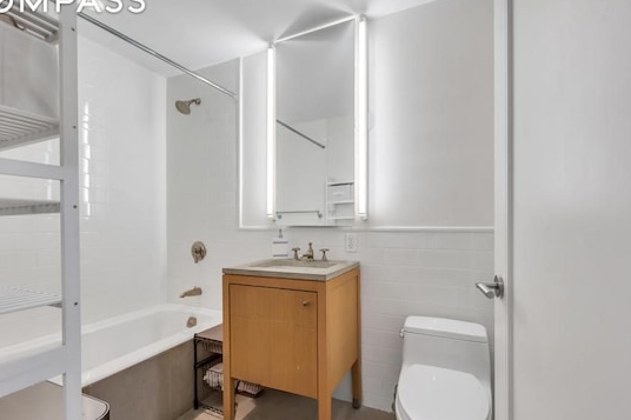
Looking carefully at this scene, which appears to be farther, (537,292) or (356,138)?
(356,138)

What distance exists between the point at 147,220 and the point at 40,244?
2.52 ft

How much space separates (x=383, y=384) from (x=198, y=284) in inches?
64.4

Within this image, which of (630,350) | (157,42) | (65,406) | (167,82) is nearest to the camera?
(630,350)

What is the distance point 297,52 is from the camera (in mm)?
2155

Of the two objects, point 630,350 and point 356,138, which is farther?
point 356,138

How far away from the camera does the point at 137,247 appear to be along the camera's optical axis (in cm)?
253

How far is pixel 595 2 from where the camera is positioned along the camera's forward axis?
477 millimetres

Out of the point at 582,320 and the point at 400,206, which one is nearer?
the point at 582,320

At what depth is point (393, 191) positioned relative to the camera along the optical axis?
6.20ft

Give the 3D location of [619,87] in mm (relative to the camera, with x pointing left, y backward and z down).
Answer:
(-412, -416, -165)

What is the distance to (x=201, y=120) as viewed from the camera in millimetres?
2585

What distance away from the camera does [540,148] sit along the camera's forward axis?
66 centimetres

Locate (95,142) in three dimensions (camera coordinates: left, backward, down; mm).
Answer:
(1650, -2278, -502)

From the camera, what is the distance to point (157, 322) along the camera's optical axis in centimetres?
251

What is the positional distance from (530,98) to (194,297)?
2613 mm

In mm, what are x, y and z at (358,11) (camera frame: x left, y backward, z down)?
(-266, -1908, -1233)

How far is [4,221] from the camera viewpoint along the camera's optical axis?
5.87ft

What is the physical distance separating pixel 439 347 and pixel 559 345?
1.09 m

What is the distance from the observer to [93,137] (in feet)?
7.42

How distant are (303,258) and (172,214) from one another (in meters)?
1.40

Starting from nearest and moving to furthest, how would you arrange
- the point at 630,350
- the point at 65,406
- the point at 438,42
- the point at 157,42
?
the point at 630,350 → the point at 65,406 → the point at 438,42 → the point at 157,42

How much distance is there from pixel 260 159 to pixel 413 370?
67.0 inches
